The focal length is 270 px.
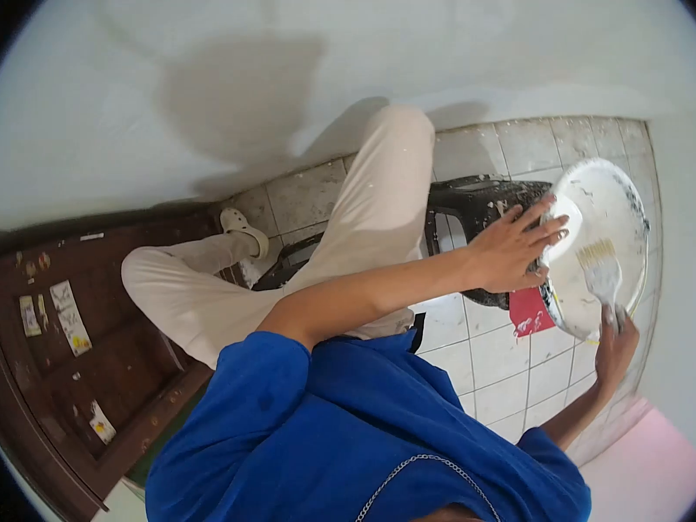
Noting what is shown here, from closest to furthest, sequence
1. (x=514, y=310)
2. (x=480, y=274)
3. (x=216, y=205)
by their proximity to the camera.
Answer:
(x=480, y=274)
(x=514, y=310)
(x=216, y=205)

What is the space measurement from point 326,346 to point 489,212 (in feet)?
1.324

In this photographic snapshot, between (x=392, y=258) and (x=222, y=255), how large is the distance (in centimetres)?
53.0

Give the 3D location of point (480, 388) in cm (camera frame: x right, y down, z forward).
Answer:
(62.8, 62.0, 106.6)

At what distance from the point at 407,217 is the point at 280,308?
21.2 centimetres

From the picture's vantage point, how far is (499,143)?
0.853 m

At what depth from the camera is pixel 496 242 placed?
298 mm

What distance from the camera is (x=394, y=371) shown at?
1.089ft

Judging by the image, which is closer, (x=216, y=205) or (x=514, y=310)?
(x=514, y=310)

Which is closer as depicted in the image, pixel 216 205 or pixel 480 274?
pixel 480 274

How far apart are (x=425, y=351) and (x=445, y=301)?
243 mm

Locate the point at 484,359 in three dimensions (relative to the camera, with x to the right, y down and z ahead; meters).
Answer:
(0.609, 0.446, 1.032)

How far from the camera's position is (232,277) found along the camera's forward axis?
3.174 feet

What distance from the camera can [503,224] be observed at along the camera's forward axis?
312 millimetres

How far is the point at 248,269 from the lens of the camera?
106.8 centimetres

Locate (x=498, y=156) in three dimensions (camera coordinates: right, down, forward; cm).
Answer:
(58.6, -41.3, 87.2)

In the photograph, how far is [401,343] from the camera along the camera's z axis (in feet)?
1.402

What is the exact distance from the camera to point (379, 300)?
290 mm

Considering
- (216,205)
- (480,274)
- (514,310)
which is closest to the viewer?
(480,274)

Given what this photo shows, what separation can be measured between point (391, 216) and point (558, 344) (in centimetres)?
127.9

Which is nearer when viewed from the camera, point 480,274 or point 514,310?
point 480,274

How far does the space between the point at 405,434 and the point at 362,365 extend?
0.469 ft

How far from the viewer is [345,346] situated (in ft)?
1.221
